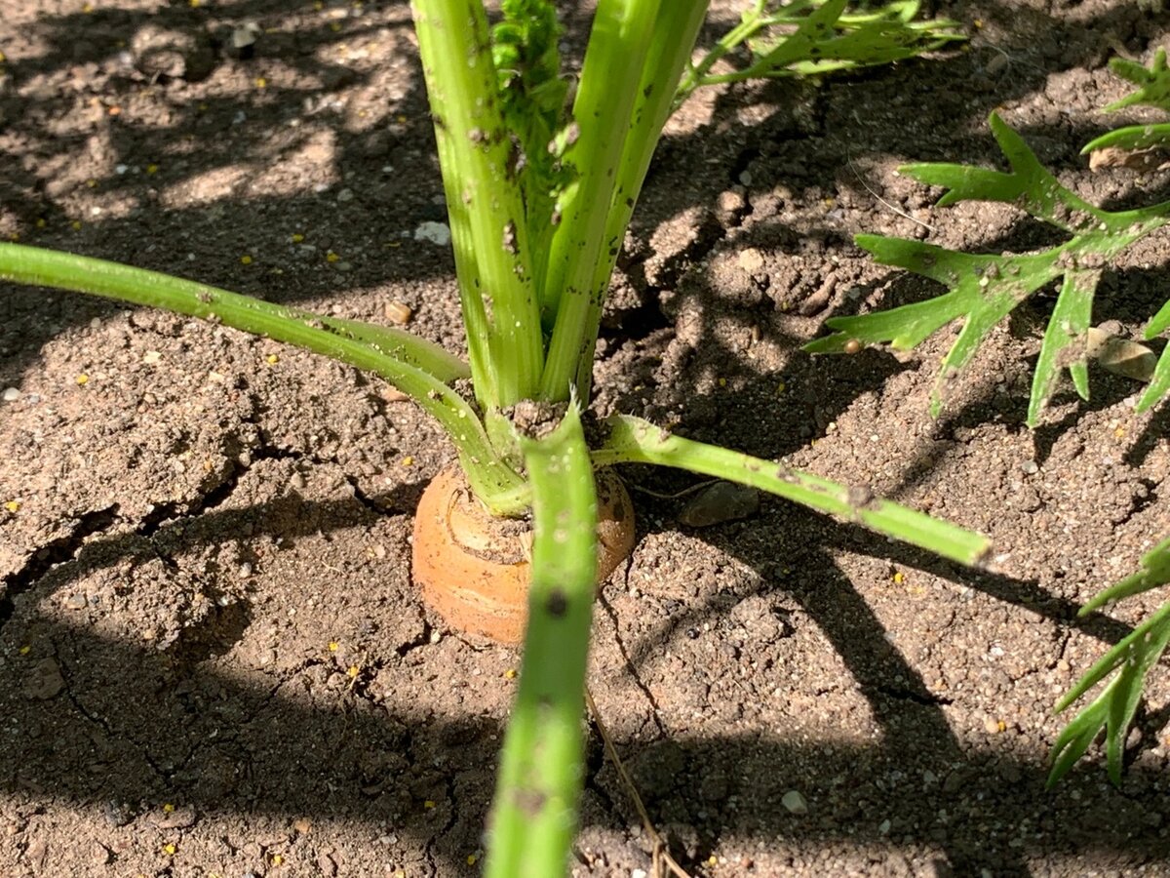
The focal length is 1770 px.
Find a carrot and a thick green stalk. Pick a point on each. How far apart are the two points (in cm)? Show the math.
Carrot: pixel (496, 555), depth ≈ 31.8 cm
Thick green stalk: pixel (786, 485), depth ≈ 26.6 cm
Offset in the image plane ≈ 4.8 cm
Depth offset = 31.8 − 26.6 = 5.2 cm
Straight-line distance = √(offset in the image plane² + depth offset²) = √(4.8² + 5.2²) = 7.1 cm
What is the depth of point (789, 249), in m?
0.369
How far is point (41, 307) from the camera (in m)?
0.370
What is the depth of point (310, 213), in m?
0.389
